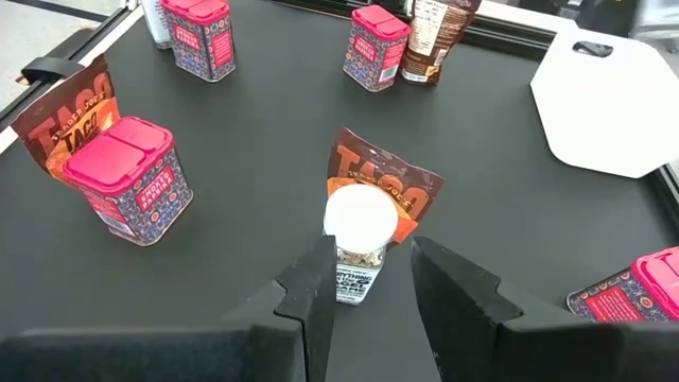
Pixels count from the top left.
fingertips to the orange-brown sachet at (384,174) along approach axis - 12.3 cm
left or right the orange-brown sachet at (384,174) - right
